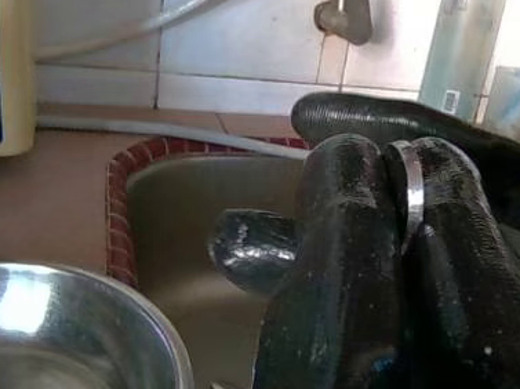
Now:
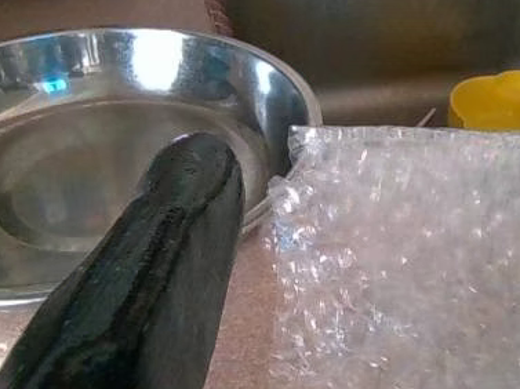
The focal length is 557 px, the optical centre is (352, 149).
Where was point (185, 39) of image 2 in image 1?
[59, 275]
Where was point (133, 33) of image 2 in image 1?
[3, 268]
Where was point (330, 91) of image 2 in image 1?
hidden
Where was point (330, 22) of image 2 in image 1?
[241, 207]
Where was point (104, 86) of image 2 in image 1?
out of view
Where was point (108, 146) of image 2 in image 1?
out of view
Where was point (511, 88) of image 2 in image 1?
hidden
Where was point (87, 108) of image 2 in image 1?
out of view
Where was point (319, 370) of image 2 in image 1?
out of view
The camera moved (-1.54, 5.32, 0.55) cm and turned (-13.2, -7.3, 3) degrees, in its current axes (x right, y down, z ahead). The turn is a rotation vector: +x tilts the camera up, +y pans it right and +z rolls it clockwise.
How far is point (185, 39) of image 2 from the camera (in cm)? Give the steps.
Match in image 1: (59, 275)
Lens distortion: small
Corrected for the turn = (59, 275) rotated by (13.2, 7.3, -3) degrees = (154, 153)
Shift in y = 153 - 39 = 114 px
Pixels from centre = 153 - 149 = 4 px
Depth = (focal length · move down - pixels from centre · move ahead) / shift = (557 · 5.32 - 4 · 0.55) / 114 = (2963.24 - 2.2) / 114 = 2961.04 / 114 = 26.0 cm
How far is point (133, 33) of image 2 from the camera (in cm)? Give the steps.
Match in image 1: (3, 268)
Lens distortion: small
Corrected for the turn = (3, 268) rotated by (13.2, 7.3, -3) degrees = (105, 149)
Shift in y = 149 - 33 = 116 px
Pixels from centre = 149 - 149 = 0 px
Depth = (focal length · move down - pixels from centre · move ahead) / shift = (557 · 5.32 - 0 · 0.55) / 116 = (2963.24 - 0) / 116 = 2963.24 / 116 = 25.5 cm
